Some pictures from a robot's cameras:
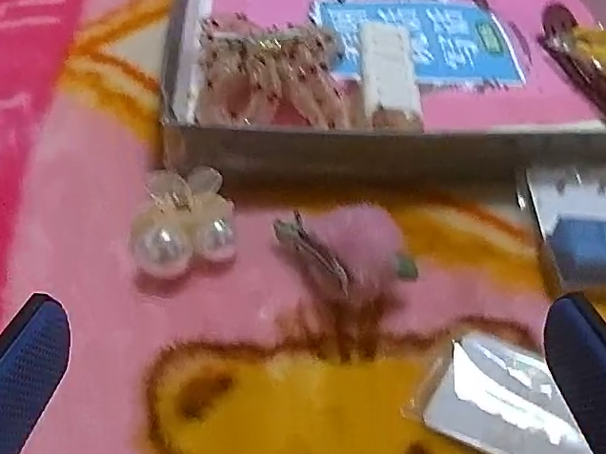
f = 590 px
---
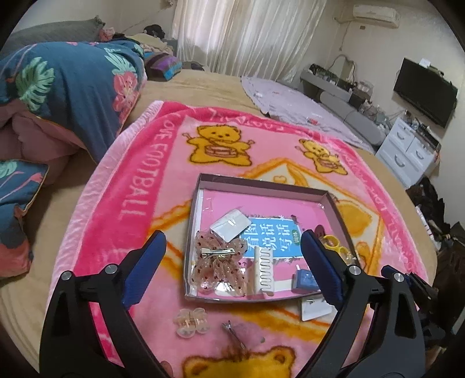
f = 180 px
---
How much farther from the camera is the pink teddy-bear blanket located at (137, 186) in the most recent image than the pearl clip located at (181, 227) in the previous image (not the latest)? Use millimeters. 96
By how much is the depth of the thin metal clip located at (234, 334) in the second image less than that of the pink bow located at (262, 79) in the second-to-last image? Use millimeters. 112
